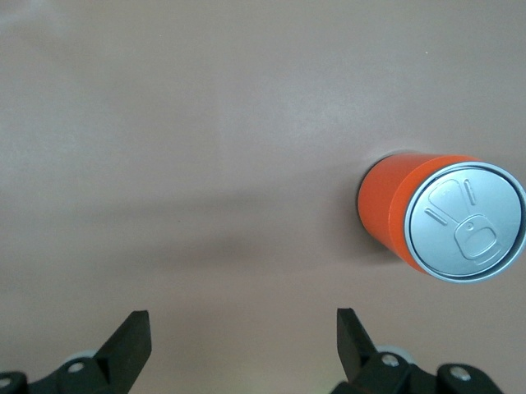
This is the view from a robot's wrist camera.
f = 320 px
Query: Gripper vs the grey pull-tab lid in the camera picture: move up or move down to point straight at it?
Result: up
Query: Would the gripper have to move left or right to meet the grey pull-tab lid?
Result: right
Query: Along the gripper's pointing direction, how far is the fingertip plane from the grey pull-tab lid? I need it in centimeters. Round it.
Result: 25 centimetres
